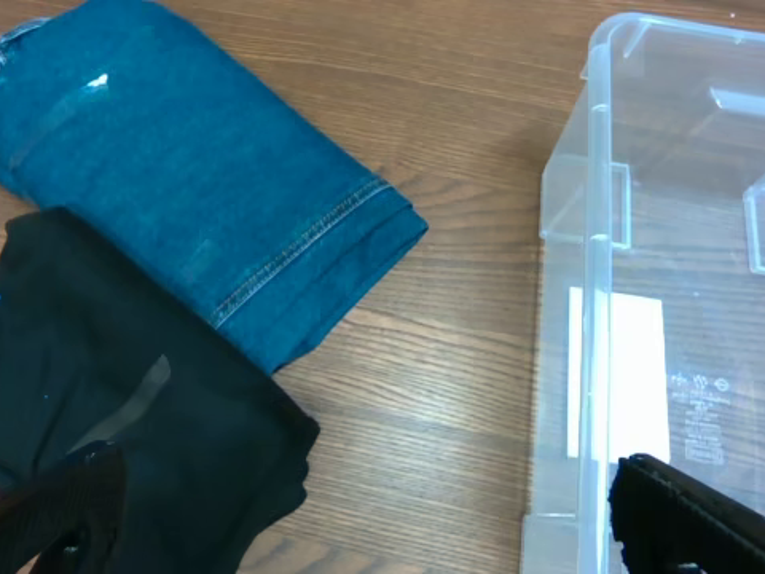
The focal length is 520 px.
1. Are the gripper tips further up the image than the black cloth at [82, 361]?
No
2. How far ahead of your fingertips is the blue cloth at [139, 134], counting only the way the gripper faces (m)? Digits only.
0.295
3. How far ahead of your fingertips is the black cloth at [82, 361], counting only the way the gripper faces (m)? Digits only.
0.192
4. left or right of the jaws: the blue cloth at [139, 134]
left
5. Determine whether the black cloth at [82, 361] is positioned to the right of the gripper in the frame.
No
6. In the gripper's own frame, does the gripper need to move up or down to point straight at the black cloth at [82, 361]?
down
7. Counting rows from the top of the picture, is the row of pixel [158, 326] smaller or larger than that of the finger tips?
Smaller
